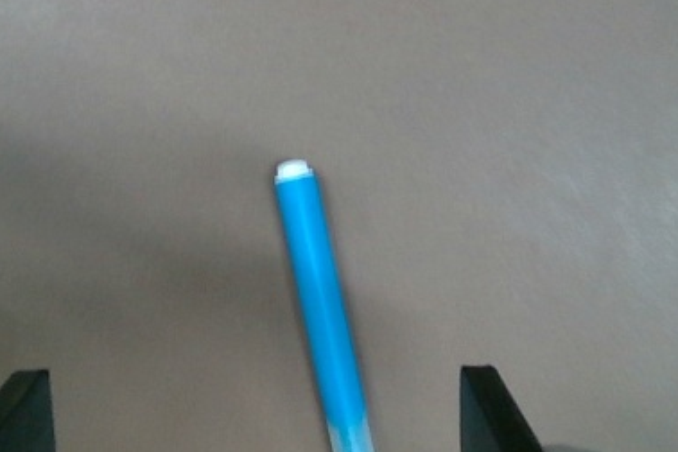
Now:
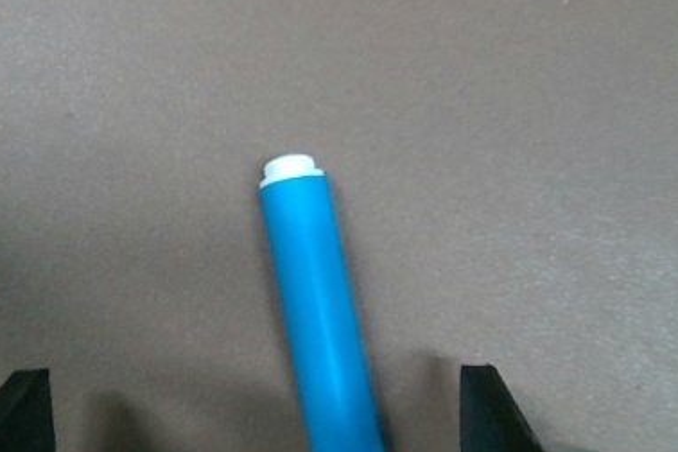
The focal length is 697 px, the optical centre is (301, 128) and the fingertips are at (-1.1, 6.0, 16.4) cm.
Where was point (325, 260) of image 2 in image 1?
[321, 256]
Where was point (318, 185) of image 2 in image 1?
[313, 187]
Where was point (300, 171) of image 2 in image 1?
[300, 174]
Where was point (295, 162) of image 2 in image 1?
[296, 166]
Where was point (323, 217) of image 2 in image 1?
[318, 216]
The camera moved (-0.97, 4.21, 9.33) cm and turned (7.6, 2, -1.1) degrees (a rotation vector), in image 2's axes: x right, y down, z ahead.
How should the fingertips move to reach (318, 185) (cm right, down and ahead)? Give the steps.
Same point in image 1: (313, 187)
Lens distortion: small
Without the rotation = (313, 187) rotated by (-7.6, -2, 1.1) degrees = (287, 282)
Parallax in y = 282 − 185 = 97 px
Pixels from centre = 282 − 128 = 154 px
Depth = (focal length × move down − pixels from centre × move ahead) / parallax = (697 × 4.21 − 154 × 9.33) / 97 = (2934.37 − 1436.82) / 97 = 1497.55 / 97 = 15.4 cm
Right of the camera = (x − centre x) × depth / focal length = (318 − 301) × 15.4 / 697 = 0.4 cm
Down from the camera = (y − centre y) × depth / focal length = (185 − 128) × 15.4 / 697 = 1.3 cm
Offset = (right, down, depth) − fingertips = (0.4, 1.3, 15.4) − (-1.1, 6.0, 16.4) = (1.5, -4.7, -1.0) cm
Between the fingers? no
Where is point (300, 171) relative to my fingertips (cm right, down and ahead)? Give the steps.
Same point in image 1: (300, 174)
Lens distortion: small
Without the rotation = (300, 174) rotated by (-7.6, -2, 1.1) degrees = (274, 268)
Parallax in y = 268 − 171 = 97 px
Pixels from centre = 268 − 128 = 140 px
Depth = (focal length × move down − pixels from centre × move ahead) / parallax = (697 × 4.21 − 140 × 9.33) / 97 = (2934.37 − 1306.2) / 97 = 1628.17 / 97 = 16.8 cm
Right of the camera = (x − centre x) × depth / focal length = (300 − 301) × 16.8 / 697 = 0.0 cm
Down from the camera = (y − centre y) × depth / focal length = (171 − 128) × 16.8 / 697 = 1.0 cm
Offset = (right, down, depth) − fingertips = (0.0, 1.0, 16.8) − (-1.1, 6.0, 16.4) = (1.1, -5.0, 0.4) cm
Between the fingers? no
